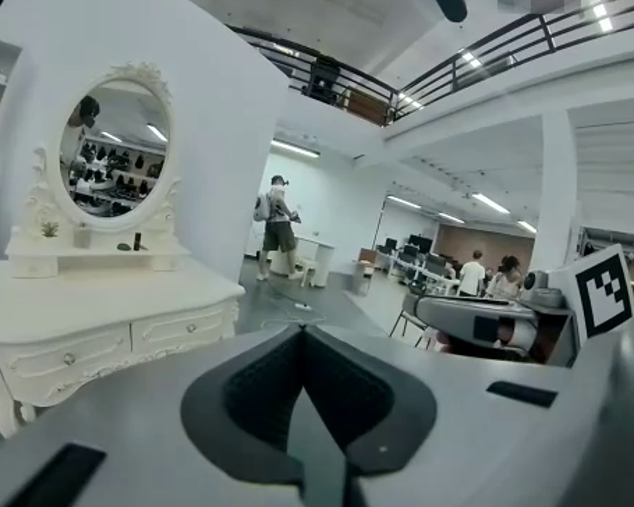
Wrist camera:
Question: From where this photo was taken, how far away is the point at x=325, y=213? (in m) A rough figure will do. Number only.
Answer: 4.1

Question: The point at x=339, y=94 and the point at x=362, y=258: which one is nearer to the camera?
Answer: point at x=339, y=94

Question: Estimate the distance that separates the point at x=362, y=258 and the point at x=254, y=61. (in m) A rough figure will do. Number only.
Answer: 4.0

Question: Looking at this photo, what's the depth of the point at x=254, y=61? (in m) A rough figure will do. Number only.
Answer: 1.0

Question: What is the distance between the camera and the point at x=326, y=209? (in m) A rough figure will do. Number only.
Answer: 4.1

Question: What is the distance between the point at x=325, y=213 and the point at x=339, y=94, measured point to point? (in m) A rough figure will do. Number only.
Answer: 2.2

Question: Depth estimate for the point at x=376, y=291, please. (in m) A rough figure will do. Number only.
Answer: 4.4

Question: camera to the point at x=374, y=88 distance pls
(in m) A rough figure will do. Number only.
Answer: 3.0

